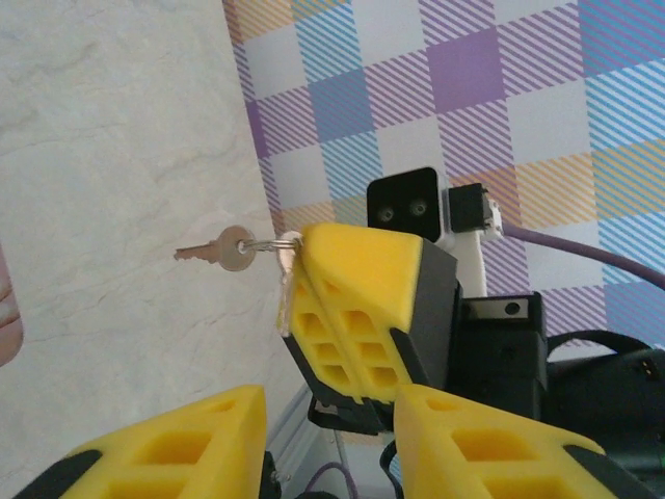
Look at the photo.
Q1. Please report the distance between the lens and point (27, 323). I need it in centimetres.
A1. around 27.9 cm

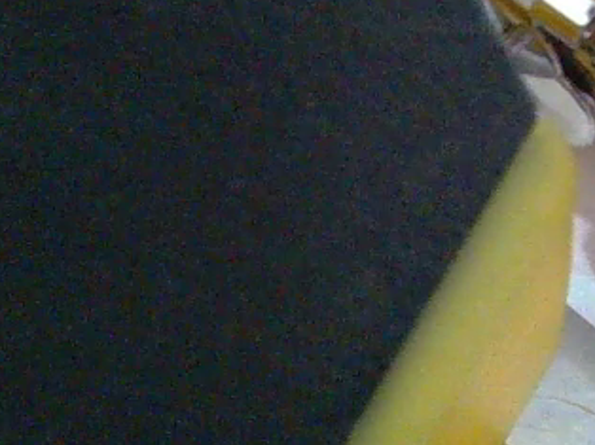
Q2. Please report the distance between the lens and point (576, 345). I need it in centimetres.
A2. around 14.5 cm

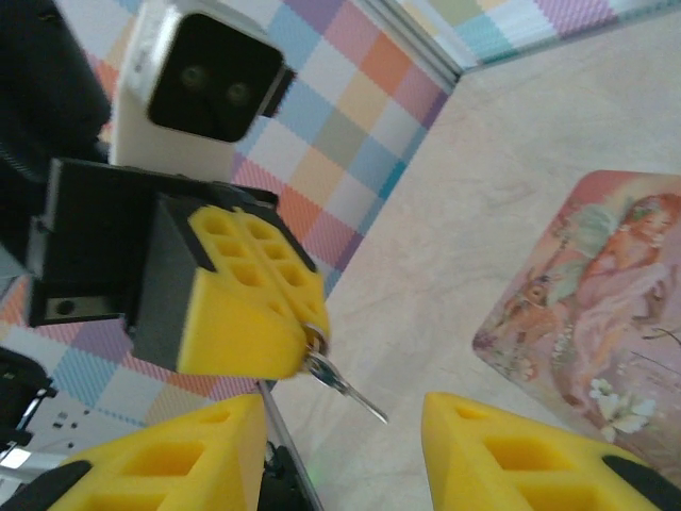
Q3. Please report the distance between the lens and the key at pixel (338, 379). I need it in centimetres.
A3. around 12.7 cm

